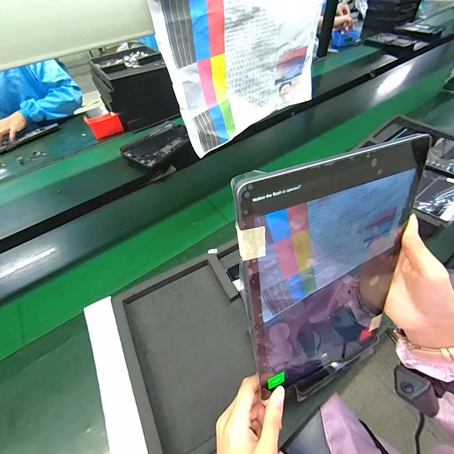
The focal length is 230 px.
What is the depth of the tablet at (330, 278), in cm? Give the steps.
Edges: (429, 135), (263, 387)
True size ≈ 27.7 cm
Size in pixels = sqrt((429 - 263)^2 + (387 - 135)^2) = 302 px
Distance from the camera = focal length * true size / size in pixels = 230 * 27.7 / 302 = 21.1 cm
